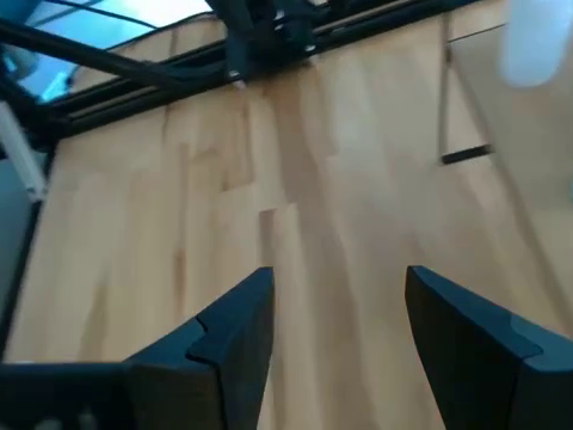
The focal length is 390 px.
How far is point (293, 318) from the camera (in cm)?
36.4
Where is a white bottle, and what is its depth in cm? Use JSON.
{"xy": [538, 28], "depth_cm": 20.3}
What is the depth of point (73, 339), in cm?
41.8
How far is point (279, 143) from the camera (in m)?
0.47
